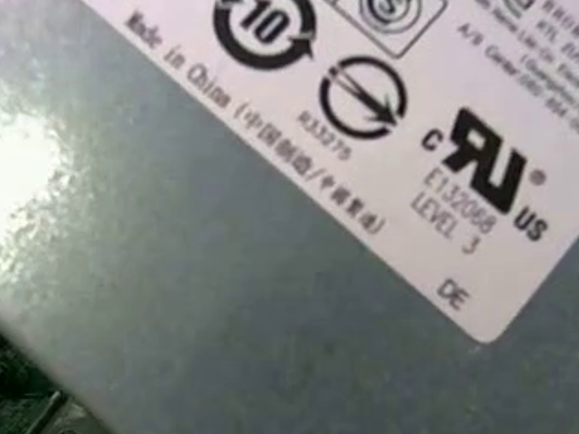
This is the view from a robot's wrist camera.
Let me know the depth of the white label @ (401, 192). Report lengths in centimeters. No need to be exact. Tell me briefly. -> Maybe 5 centimetres.
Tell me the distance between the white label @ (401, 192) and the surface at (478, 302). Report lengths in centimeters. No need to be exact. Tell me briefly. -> Around 1 centimetre.
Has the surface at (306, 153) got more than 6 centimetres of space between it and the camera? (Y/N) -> N.
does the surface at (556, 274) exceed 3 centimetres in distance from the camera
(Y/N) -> Y.
